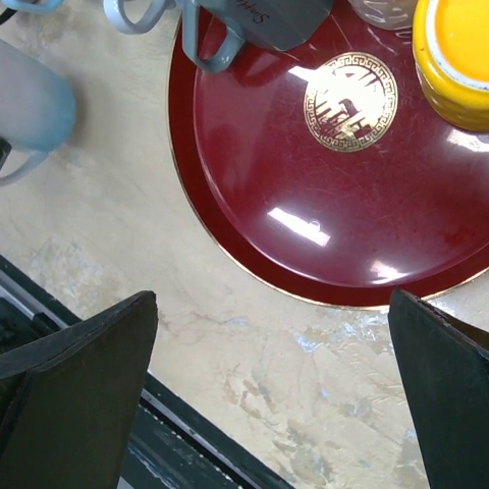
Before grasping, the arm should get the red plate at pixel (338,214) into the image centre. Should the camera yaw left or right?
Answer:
right
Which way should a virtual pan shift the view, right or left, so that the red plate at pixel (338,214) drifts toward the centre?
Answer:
right
